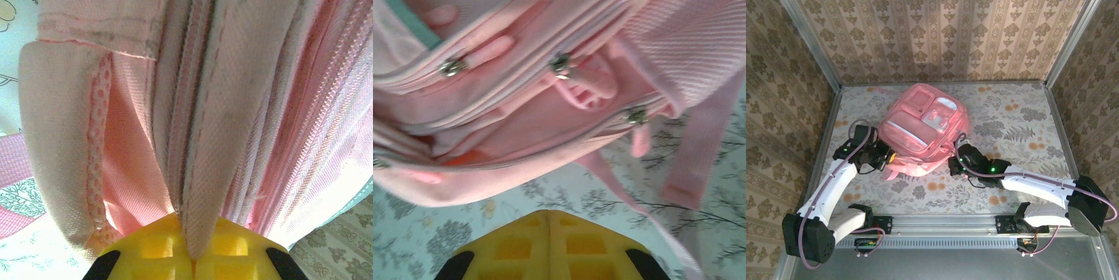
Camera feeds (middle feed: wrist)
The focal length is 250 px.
Q: How far must you still advance to be level with the strap at (x=702, y=147) in mm? Answer in a sentence.
A: The along-axis distance from the fingertips to the strap at (x=702, y=147) works out to 91 millimeters.
Q: Does the strap at (x=702, y=147) lie left or right of the jaws? Answer in a sentence.
A: The side of the gripper that the strap at (x=702, y=147) is on is the right.
